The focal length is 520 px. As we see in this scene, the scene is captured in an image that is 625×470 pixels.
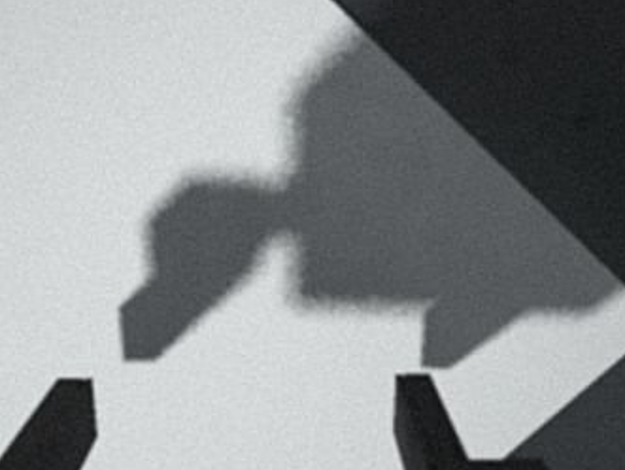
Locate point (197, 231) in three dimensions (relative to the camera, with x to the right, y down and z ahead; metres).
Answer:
(-0.029, -0.002, 0.129)

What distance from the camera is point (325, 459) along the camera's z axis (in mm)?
151

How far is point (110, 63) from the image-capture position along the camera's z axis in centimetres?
11.5

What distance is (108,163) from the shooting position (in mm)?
122

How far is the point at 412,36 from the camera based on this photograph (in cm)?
11.6

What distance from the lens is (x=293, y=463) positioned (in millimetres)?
152

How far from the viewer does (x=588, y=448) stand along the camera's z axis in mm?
154

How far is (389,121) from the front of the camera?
120 millimetres

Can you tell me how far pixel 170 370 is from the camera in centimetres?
14.1

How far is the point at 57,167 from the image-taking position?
0.123m
